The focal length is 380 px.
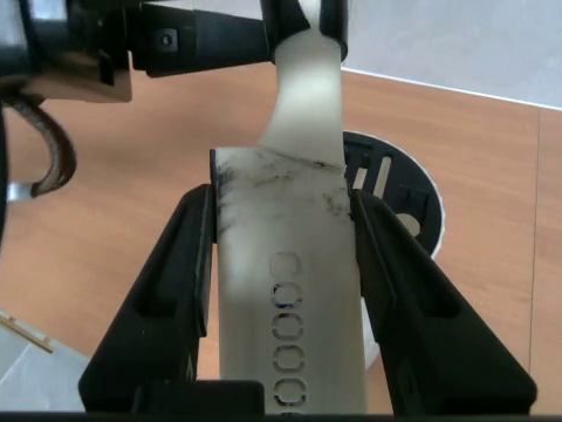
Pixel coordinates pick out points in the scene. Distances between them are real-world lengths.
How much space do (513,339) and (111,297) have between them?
16.40 inches

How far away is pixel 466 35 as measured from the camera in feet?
1.751

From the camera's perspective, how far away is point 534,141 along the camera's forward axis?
541mm

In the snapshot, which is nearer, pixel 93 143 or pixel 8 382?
pixel 93 143

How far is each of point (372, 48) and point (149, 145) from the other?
37.8 cm

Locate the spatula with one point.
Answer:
(285,235)

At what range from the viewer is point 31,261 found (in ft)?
1.527

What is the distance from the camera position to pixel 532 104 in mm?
577

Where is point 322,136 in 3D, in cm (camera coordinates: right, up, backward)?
(1.4, 2.5, -13.1)

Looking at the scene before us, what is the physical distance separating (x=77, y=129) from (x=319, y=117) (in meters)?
0.630

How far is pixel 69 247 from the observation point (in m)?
0.475

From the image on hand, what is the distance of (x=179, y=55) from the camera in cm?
16.2

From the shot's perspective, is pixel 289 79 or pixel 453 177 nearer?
pixel 289 79

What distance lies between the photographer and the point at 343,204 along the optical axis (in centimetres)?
12.5

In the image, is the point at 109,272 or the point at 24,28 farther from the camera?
the point at 109,272

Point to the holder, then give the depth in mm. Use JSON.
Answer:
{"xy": [404, 192], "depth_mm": 271}

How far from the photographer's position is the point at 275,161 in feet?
0.422

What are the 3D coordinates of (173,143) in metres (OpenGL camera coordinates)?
(-0.168, 0.106, -0.591)

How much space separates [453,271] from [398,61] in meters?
0.341
